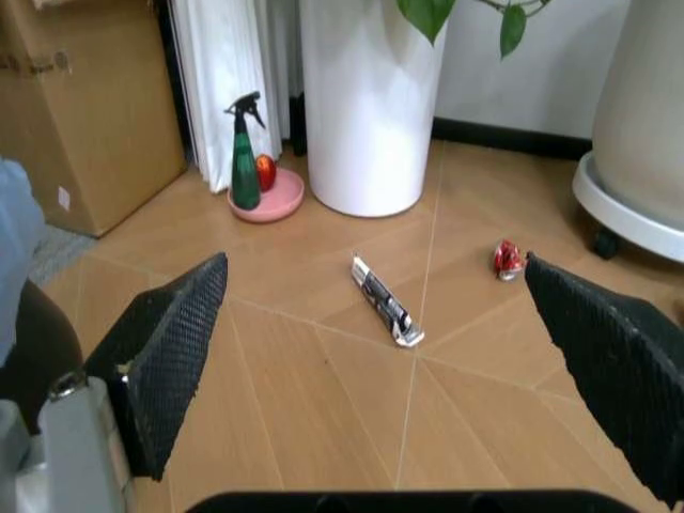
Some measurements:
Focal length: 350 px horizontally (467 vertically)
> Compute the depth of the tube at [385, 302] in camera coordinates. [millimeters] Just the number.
692
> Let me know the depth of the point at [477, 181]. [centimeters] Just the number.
109.4
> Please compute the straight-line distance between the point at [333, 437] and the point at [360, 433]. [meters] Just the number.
0.043
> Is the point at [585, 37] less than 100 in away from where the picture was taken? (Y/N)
Y
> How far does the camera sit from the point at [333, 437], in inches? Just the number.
21.6
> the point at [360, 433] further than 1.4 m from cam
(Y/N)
N
